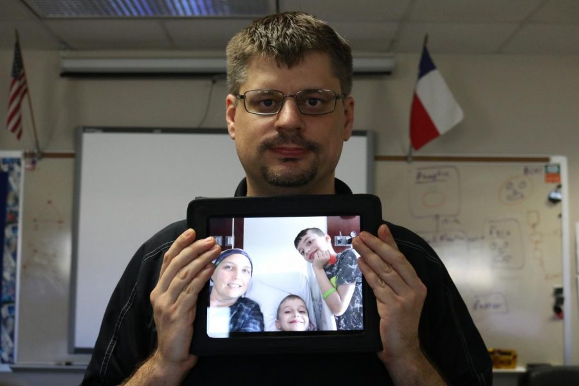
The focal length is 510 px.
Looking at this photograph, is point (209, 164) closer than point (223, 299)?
No

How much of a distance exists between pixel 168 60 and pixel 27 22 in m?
0.76

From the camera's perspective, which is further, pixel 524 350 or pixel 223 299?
pixel 524 350

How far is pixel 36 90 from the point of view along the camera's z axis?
10.4 feet

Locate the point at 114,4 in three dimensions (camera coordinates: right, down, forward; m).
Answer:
(-0.87, -0.94, 2.55)

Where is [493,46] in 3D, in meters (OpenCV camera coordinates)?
(1.22, -0.87, 3.04)

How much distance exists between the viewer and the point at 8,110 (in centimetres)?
319

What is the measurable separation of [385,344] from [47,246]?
111 inches

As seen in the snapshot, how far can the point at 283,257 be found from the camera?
0.78m

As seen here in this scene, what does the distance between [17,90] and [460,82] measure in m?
2.64

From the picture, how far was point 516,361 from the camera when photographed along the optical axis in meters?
2.96

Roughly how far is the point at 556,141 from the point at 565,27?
0.70 metres

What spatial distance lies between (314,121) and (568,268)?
278cm

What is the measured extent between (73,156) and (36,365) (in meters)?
1.23

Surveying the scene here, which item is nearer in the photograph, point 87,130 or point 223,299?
point 223,299

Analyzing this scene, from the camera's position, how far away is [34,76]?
318 cm

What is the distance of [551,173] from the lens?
10.2 feet

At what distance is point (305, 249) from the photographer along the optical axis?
783mm

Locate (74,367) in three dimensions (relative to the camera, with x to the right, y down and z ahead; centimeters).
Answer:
(-122, 99, 290)

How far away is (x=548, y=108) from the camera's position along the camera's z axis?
315cm

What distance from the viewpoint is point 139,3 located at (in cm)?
253
